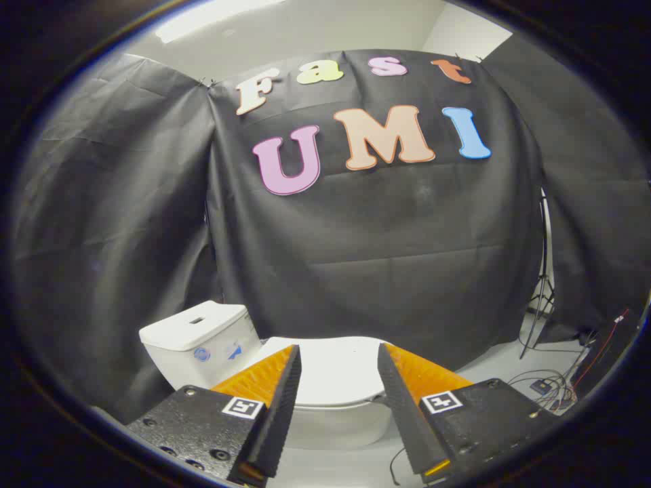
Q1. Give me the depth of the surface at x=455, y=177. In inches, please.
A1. 25.2

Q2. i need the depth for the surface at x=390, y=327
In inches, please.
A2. 27.5

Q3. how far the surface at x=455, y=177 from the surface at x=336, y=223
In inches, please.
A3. 18.5

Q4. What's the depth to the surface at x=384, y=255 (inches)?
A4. 27.8

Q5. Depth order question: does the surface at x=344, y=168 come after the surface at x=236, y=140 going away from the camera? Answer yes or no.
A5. No.

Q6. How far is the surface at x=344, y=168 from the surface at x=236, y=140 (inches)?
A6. 22.5

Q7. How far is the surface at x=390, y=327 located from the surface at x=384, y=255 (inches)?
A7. 11.8

